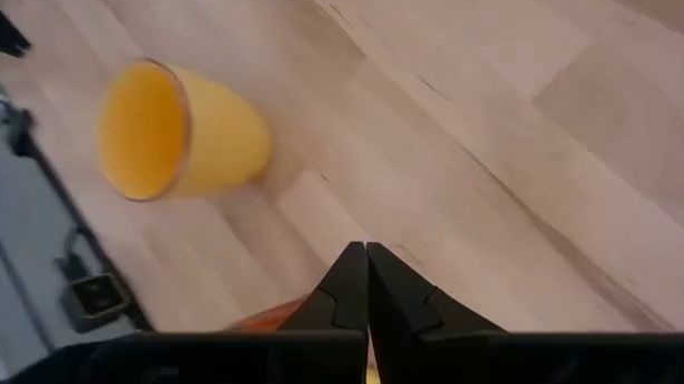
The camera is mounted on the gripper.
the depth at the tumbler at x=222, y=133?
About 23.0 cm.
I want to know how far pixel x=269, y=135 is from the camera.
About 29.6 cm.
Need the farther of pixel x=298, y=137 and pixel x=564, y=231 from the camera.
Pixel x=298, y=137.
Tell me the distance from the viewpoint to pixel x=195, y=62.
About 32.9 cm.
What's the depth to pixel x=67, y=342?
About 42.8 cm.
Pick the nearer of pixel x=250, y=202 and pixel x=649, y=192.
Pixel x=649, y=192.
